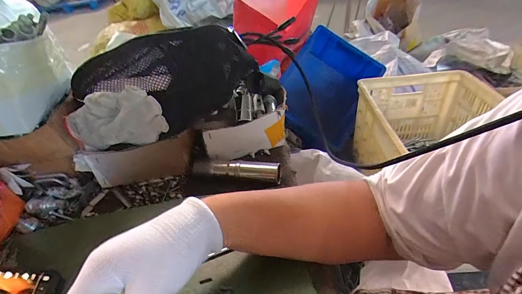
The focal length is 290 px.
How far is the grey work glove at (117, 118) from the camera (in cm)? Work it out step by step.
Edges: (67, 128), (162, 109)
Physical size ≈ 12.0 cm
Size in pixels = √((162 − 67)² + (128 − 109)²) = 97 px
Distance = focal length × physical size ÷ size in pixels = 290 × 12.0 ÷ 97 = 35.9 cm
